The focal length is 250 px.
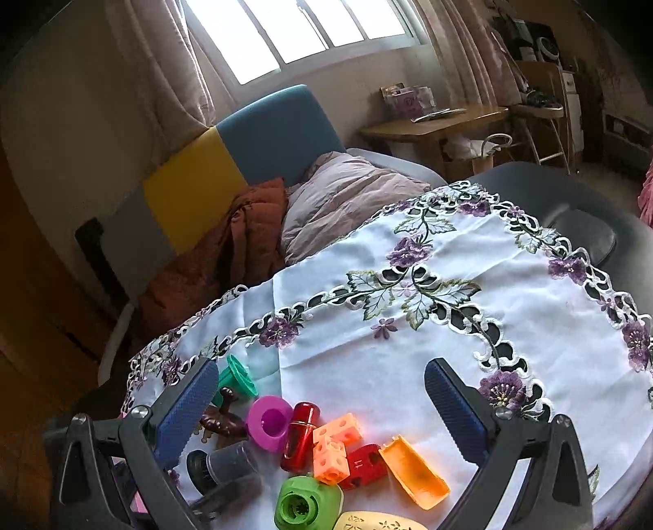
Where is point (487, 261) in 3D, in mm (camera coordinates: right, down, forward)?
(211, -30, 266)

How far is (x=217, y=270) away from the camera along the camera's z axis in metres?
0.656

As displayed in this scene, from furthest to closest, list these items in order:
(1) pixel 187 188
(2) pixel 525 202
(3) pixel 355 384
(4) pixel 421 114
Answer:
(4) pixel 421 114, (1) pixel 187 188, (2) pixel 525 202, (3) pixel 355 384

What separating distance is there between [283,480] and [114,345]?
37.76 inches

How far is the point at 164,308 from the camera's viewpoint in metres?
0.666

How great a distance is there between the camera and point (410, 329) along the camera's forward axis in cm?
25.8

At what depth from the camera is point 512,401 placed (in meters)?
0.151

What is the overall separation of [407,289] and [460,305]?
0.072m

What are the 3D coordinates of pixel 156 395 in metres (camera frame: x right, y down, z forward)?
(-0.297, 0.200, 0.351)

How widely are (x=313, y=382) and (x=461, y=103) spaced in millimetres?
1521

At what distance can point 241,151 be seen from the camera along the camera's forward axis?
0.785m

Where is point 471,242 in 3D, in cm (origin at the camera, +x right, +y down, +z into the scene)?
(20.8, -5.8, 29.9)

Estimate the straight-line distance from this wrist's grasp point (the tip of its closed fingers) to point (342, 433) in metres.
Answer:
0.112

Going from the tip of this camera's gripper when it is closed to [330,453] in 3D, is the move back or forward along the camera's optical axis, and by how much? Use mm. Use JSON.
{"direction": "forward", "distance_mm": 36}

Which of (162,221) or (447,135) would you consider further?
(162,221)

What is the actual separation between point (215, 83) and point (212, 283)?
3.232ft

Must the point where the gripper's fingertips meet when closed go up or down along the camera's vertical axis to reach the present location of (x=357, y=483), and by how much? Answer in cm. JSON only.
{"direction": "down", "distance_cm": 12.4}

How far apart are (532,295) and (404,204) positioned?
0.970 feet

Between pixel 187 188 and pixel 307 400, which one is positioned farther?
pixel 187 188

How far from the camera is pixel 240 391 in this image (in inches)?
10.81

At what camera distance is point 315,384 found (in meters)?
0.260

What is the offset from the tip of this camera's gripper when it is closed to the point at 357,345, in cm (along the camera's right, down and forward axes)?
(4.0, 3.1, 14.6)

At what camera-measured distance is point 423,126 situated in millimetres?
719

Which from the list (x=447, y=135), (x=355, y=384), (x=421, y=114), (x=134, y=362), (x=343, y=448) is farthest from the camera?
(x=421, y=114)

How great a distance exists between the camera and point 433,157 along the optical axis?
0.783 metres

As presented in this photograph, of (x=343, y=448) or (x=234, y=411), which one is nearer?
(x=343, y=448)

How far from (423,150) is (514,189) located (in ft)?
1.505
